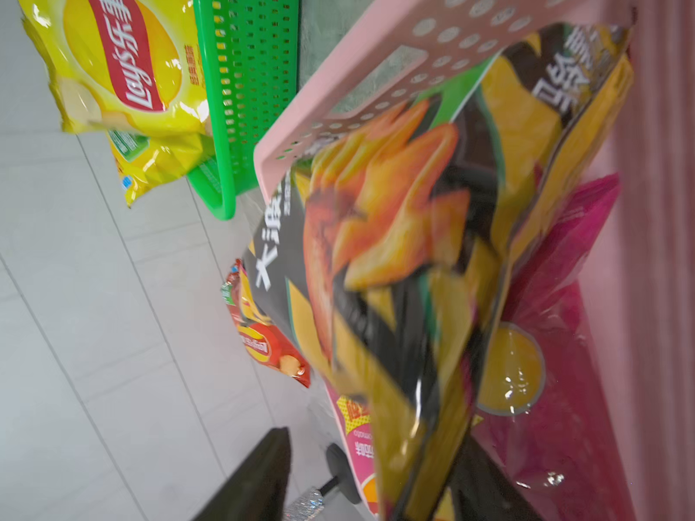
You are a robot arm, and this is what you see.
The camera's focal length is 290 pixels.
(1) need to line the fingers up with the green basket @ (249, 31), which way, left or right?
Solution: Left for the green basket @ (249, 31).
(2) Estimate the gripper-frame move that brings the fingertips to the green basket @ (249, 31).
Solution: Shift 9.4cm left, 14.2cm up and 21.7cm forward.
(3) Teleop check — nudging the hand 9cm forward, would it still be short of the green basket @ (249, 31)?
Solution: yes
